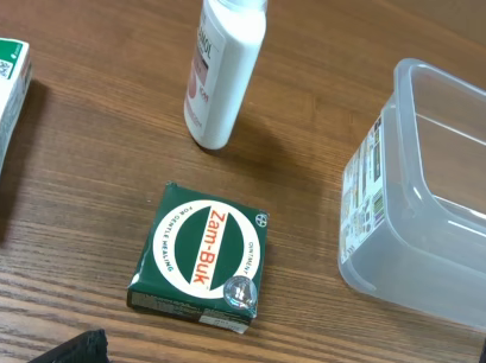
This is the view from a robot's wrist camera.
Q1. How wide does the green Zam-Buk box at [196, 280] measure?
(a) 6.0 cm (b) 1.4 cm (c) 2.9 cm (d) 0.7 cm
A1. a

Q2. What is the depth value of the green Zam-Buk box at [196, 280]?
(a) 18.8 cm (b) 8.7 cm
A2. a

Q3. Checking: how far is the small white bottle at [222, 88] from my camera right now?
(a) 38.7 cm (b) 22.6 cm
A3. b

